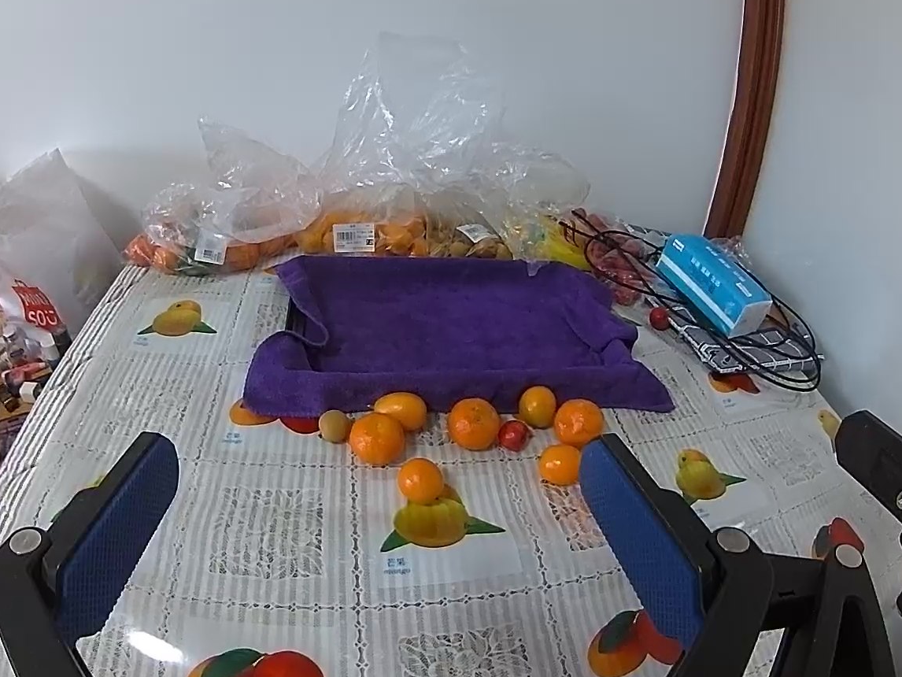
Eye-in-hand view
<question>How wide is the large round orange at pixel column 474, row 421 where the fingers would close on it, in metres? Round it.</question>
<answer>0.04</answer>
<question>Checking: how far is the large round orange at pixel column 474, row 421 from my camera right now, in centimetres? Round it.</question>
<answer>36</answer>
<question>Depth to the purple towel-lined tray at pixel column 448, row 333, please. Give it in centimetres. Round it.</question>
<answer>50</answer>
